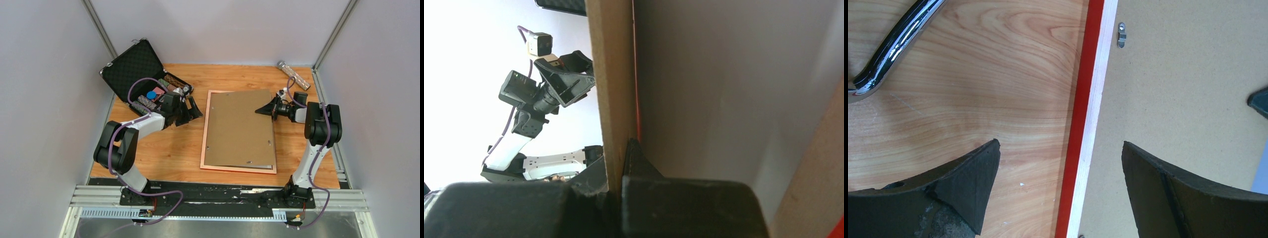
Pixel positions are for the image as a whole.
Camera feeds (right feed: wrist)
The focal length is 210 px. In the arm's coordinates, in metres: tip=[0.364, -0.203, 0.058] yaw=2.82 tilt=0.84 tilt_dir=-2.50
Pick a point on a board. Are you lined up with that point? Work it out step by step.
Board: at (1184, 89)
Going straight down, the gripper lands at: (1029, 128)
Error right in the image ≈ 0.206 m
Error up in the image ≈ 0.030 m
Image right, in the arm's axes = (cos(yaw), sin(yaw)) = (cos(2.82), sin(2.82)) = (-0.949, 0.316)
Image up, in the arm's axes = (-sin(yaw), cos(yaw)) = (-0.316, -0.949)
Move = error right · image right + error up · image up = 0.206 · (-0.949, 0.316) + 0.030 · (-0.316, -0.949) = (-0.205, 0.037) m
Target = tip + move = (0.364, -0.203) + (-0.205, 0.037) = (0.159, -0.166) m
Distance to move = √((-0.205)² + 0.037²) = 0.208 m
Lined up (within 0.02 m)? 0.208 ≥ 0.02, so no
